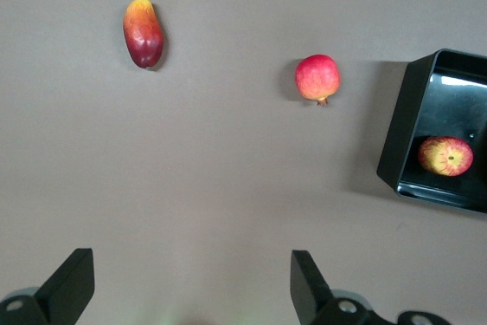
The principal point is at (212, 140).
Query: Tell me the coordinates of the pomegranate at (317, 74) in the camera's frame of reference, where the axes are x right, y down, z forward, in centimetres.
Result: [17.3, -11.1, 55.7]
